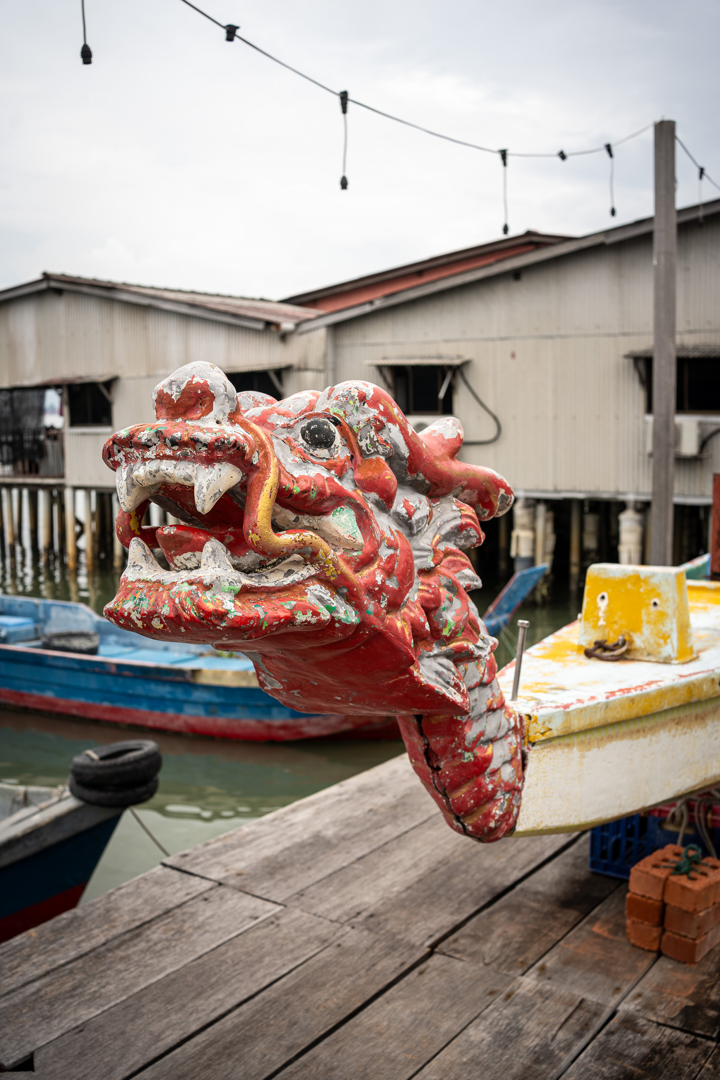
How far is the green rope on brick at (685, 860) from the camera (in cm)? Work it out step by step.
Opposite edges: (671, 873), (702, 850)
Real size ≈ 12.0 cm
Apparent size = √((702 − 671)² + (873 − 850)²) = 39 px
Focal length ≈ 870 px
Depth = focal length × real size ÷ apparent size = 870 × 12.0 ÷ 39 = 267.7 cm
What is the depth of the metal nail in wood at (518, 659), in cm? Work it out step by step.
Opposite edges: (524, 619), (512, 700)
Real size ≈ 22.2 cm
Apparent size = √((524 − 512)² + (700 − 619)²) = 82 px
Depth = focal length × real size ÷ apparent size = 870 × 22.2 ÷ 82 = 235.5 cm
